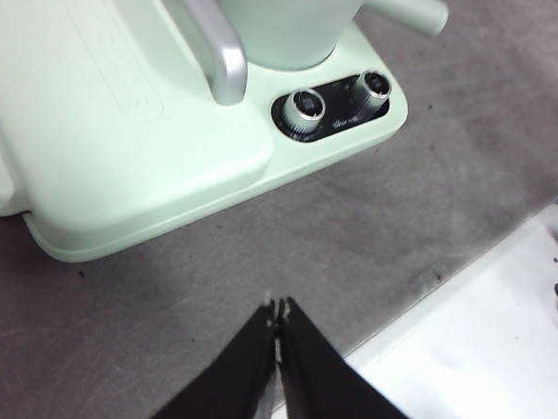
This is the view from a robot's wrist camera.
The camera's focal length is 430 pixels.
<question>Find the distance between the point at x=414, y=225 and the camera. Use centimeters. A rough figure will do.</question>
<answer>The camera is 44 centimeters from the point at x=414, y=225.</answer>
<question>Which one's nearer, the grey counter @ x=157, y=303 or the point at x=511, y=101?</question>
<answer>The nearer one is the grey counter @ x=157, y=303.</answer>
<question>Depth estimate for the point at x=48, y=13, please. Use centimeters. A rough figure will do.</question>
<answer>I'd estimate 29 centimeters.</answer>
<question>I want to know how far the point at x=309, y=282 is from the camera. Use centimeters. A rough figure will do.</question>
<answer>The depth is 37 centimeters.</answer>
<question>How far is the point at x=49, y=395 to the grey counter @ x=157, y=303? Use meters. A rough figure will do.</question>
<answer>It comes to 0.09 meters.</answer>
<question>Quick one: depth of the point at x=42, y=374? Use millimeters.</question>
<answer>I'd estimate 279 millimeters.</answer>
